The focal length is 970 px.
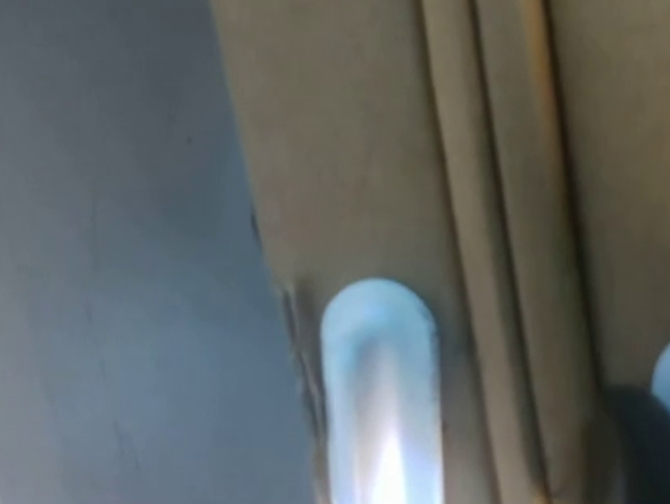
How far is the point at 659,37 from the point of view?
0.10 m

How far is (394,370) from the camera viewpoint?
114mm

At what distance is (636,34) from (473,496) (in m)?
0.06

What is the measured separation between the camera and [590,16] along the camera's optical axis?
105mm

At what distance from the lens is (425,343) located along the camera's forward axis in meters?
0.11

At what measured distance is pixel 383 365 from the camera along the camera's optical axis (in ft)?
0.37

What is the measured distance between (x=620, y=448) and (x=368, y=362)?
31 mm

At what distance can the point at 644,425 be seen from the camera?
101 millimetres

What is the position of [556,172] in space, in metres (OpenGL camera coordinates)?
(0.025, 0.009, -0.109)

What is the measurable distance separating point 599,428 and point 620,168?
0.097 ft

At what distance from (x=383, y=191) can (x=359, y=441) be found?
3.0cm

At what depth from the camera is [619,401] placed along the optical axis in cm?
10.9

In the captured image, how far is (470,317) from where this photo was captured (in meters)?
0.12

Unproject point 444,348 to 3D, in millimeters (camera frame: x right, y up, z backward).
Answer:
(13, -12, -116)

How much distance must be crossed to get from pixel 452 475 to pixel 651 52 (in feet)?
0.18

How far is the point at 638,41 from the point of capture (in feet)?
0.34

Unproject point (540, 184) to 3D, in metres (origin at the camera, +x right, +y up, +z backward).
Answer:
(0.023, 0.008, -0.109)
